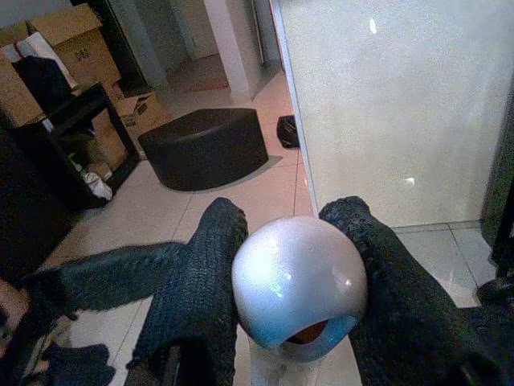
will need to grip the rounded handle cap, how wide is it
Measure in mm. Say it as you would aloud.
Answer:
twenty-nine millimetres
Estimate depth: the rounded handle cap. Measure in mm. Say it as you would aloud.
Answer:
sixty-two millimetres
